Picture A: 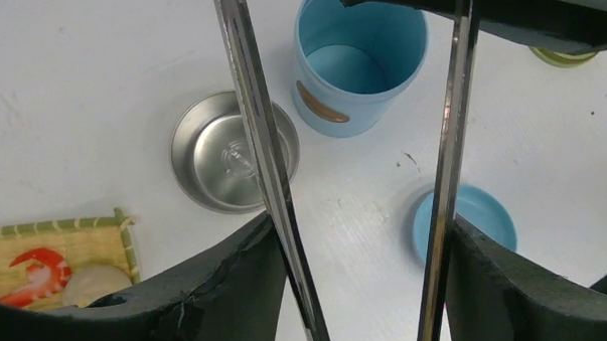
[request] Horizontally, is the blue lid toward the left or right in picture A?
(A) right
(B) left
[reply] A
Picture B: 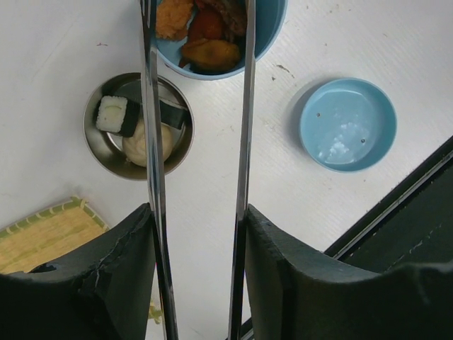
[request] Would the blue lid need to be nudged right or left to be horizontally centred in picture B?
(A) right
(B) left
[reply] B
